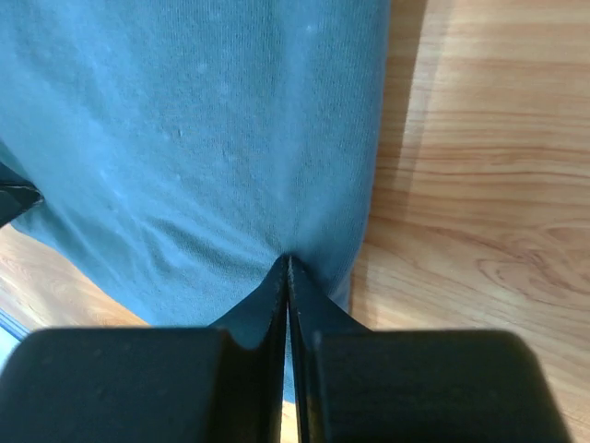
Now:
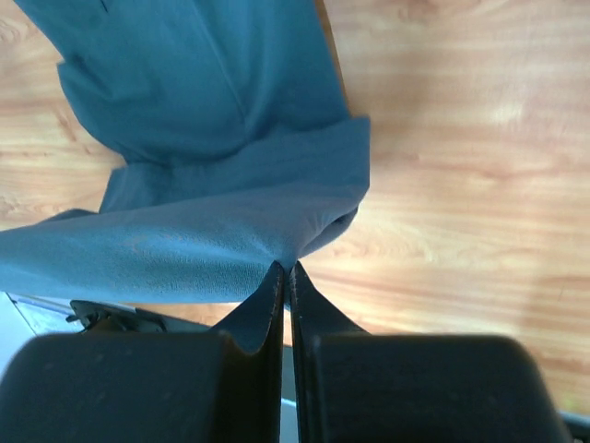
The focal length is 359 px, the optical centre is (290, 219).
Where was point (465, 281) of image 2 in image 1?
out of view
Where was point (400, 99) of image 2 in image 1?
hidden
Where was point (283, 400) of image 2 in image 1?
moved
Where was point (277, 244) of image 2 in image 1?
moved
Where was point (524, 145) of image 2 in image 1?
out of view
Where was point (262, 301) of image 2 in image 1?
on the gripper
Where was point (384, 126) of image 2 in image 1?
hidden
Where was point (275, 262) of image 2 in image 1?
on the gripper
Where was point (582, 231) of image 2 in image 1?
out of view
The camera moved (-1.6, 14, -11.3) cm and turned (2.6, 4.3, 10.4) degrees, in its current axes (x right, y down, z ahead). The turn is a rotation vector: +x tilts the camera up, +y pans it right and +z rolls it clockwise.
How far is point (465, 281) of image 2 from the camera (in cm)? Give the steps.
Same point in image 1: out of view, so can't triangulate
Depth by eye ≈ 30.9 cm
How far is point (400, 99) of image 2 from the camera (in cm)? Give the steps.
Same point in image 1: hidden, so can't triangulate
Depth by eye ≈ 25.1 cm
